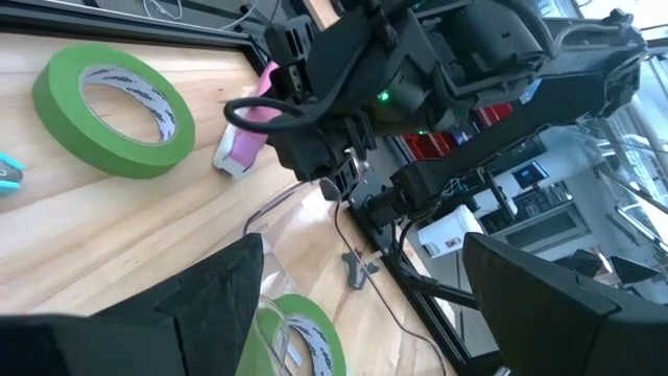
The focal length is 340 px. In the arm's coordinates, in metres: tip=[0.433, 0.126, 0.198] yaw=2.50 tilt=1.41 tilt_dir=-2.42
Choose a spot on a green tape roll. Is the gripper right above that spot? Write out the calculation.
Green tape roll: pixel (85, 64)
Going straight down, the gripper lands: below the image
Error right in the image ≈ -0.139 m
Error up in the image ≈ 0.202 m
Image right, in the arm's axes = (cos(yaw), sin(yaw)) = (cos(2.50), sin(2.50)) = (-0.801, 0.598)
Image up, in the arm's axes = (-sin(yaw), cos(yaw)) = (-0.598, -0.801)
Move = error right · image right + error up · image up = -0.139 · (-0.801, 0.598) + 0.202 · (-0.598, -0.801) = (-0.009, -0.245) m
Target = tip + move = (0.433, 0.126) + (-0.009, -0.245) = (0.424, -0.119) m
Length of the move = √((-0.009)² + (-0.245)²) = 0.245 m
Lined up (within 0.02 m)? 0.245 ≥ 0.02, so no
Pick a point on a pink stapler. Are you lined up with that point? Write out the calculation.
Pink stapler: pixel (242, 142)
Going straight down, the gripper lands: below the image
Error right in the image ≈ 0.000 m
Error up in the image ≈ 0.249 m
Image right, in the arm's axes = (cos(yaw), sin(yaw)) = (cos(2.50), sin(2.50)) = (-0.801, 0.598)
Image up, in the arm's axes = (-sin(yaw), cos(yaw)) = (-0.598, -0.801)
Move = error right · image right + error up · image up = 0.000 · (-0.801, 0.598) + 0.249 · (-0.598, -0.801) = (-0.149, -0.199) m
Target = tip + move = (0.433, 0.126) + (-0.149, -0.199) = (0.284, -0.073) m
Length of the move = √((-0.149)² + (-0.199)²) = 0.249 m
Lined up (within 0.02 m)? 0.249 ≥ 0.02, so no
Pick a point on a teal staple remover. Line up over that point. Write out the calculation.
Teal staple remover: pixel (13, 168)
Going straight down, the gripper lands: below the image
Error right in the image ≈ -0.107 m
Error up in the image ≈ 0.100 m
Image right, in the arm's axes = (cos(yaw), sin(yaw)) = (cos(2.50), sin(2.50)) = (-0.801, 0.598)
Image up, in the arm's axes = (-sin(yaw), cos(yaw)) = (-0.598, -0.801)
Move = error right · image right + error up · image up = -0.107 · (-0.801, 0.598) + 0.100 · (-0.598, -0.801) = (0.026, -0.144) m
Target = tip + move = (0.433, 0.126) + (0.026, -0.144) = (0.459, -0.018) m
Length of the move = √(0.026² + (-0.144)²) = 0.146 m
Lined up already (within 0.02 m)? 0.146 ≥ 0.02, so no
